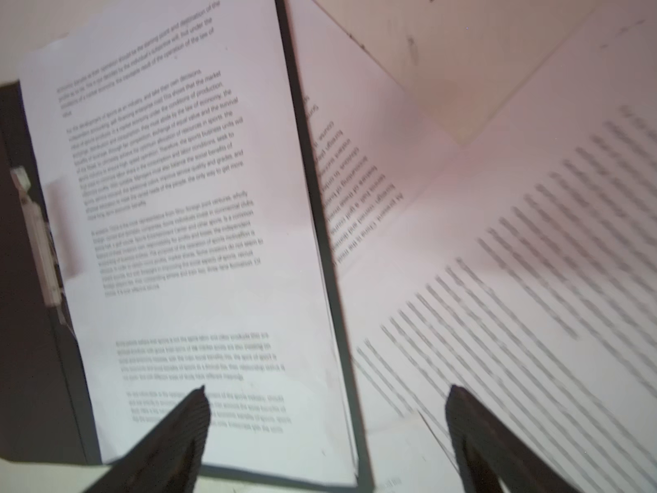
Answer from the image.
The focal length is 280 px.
Which has the lower depth value, the spot at <504, 183> or the spot at <226, 457>?
the spot at <504, 183>
Tell me whether the spot at <564, 447> is closer to the camera than the spot at <45, 38>. (yes/no)
yes
From the camera, how far is the spot at <409, 136>?
138 mm
